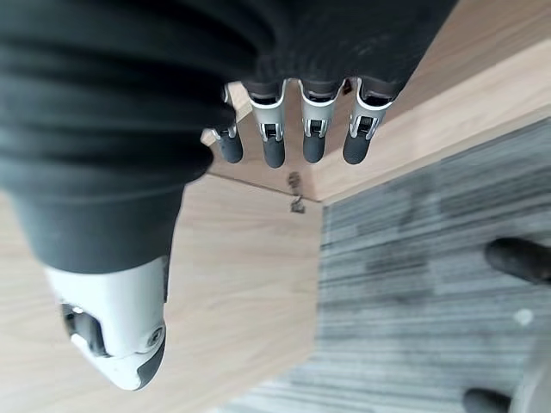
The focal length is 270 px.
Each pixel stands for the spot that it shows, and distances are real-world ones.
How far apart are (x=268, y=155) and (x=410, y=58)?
0.328 feet

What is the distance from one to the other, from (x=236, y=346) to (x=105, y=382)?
0.23 meters

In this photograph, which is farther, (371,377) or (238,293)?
(371,377)

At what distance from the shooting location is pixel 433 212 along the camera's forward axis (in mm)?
604

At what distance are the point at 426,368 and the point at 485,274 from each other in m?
0.23

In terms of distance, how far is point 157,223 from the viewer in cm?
6.4

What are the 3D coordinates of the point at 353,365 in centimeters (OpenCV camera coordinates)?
(23.2, 37.4, 69.5)

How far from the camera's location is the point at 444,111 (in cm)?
54.9

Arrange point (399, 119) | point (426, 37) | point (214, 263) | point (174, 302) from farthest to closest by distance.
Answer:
point (399, 119), point (214, 263), point (174, 302), point (426, 37)

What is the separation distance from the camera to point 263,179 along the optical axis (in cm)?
58.1

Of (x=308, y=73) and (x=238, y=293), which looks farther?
(x=238, y=293)

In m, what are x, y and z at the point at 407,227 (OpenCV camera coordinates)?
(0.339, 0.021, 0.637)

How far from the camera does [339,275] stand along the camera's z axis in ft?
2.42

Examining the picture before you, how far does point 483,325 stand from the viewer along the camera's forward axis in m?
0.53

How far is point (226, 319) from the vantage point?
505 millimetres

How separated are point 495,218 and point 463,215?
0.05 metres

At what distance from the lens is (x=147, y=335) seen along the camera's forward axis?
85mm

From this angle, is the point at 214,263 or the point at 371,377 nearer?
the point at 214,263

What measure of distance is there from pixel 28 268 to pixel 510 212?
76.4 centimetres

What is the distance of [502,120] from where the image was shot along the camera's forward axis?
494 mm

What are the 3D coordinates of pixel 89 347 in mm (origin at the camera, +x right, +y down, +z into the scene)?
(-47, 35, 74)

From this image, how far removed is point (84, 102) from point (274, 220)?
56.5cm

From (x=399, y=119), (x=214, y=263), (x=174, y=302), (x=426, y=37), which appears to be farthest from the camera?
(x=399, y=119)
